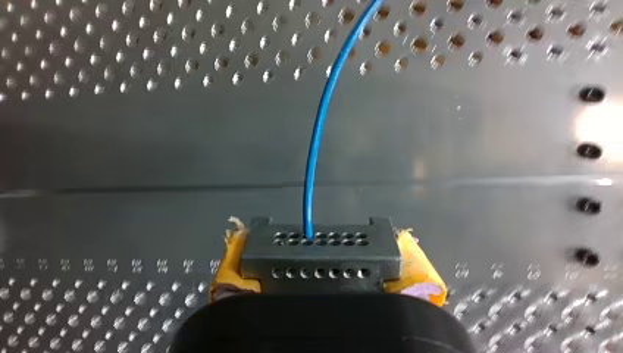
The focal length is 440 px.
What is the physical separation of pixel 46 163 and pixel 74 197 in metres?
0.03

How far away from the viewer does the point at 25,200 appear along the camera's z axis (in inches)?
12.79

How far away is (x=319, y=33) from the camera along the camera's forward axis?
10.22 inches

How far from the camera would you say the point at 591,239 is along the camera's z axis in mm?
246

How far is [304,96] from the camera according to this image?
268 mm

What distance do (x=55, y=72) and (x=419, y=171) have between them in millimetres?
252

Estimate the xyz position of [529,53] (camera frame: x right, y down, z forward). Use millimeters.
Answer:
(116, -72, 238)

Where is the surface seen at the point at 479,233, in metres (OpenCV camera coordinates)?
(0.097, 0.026, 0.259)

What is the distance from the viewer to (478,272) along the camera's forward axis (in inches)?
10.34

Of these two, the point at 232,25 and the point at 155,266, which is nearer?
the point at 232,25

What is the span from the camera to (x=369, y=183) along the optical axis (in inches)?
10.54

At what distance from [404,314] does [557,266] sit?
208 mm

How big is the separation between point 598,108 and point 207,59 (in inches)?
8.83

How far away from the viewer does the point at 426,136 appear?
0.840 ft

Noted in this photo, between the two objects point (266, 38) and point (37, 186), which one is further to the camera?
point (37, 186)

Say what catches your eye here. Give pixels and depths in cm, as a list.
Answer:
- connector (323,246): 12.2 cm

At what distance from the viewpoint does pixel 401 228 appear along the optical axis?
0.27 m

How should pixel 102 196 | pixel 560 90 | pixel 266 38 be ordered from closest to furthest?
pixel 560 90
pixel 266 38
pixel 102 196
